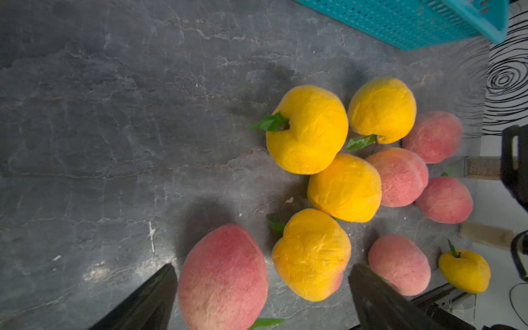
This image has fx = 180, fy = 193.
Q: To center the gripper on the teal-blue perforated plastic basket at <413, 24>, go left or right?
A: right
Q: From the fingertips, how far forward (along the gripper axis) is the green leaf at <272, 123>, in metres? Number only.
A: 0.108
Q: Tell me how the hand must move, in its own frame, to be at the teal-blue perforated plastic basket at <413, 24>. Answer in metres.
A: right 0.193, up 0.134, forward 0.225
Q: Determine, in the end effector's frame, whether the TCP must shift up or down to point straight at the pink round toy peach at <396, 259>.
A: down
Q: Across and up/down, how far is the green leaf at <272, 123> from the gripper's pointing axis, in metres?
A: right 0.009, up 0.044
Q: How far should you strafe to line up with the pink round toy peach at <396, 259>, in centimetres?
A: right 17.6
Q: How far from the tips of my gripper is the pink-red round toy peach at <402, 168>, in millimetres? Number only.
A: 218
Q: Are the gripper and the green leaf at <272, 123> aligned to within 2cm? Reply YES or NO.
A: NO
